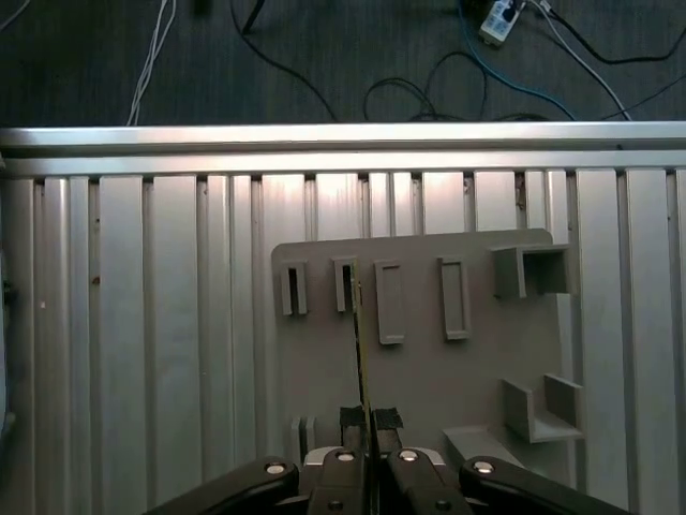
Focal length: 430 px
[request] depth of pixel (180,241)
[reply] 0.313 meters.
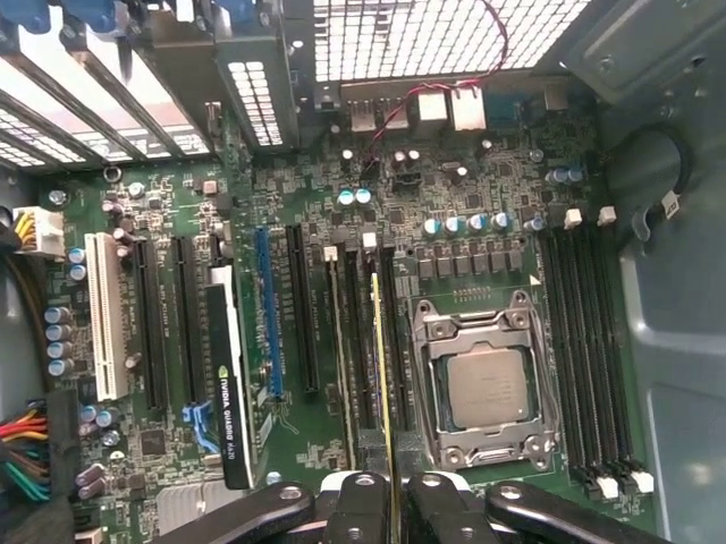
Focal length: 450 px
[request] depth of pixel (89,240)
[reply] 0.228 meters.
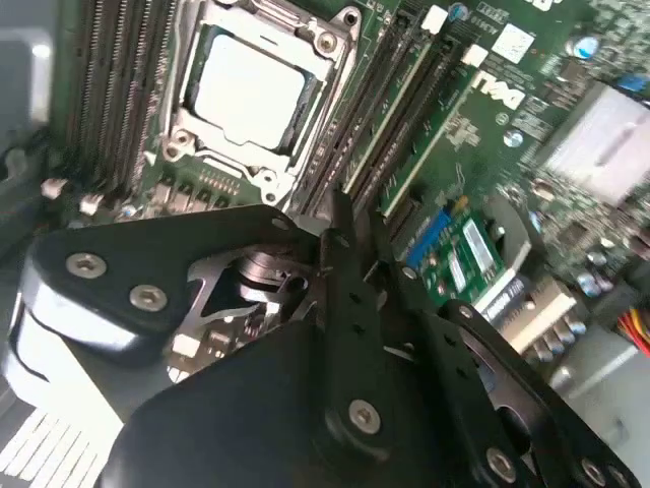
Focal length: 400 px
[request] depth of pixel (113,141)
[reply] 0.208 meters.
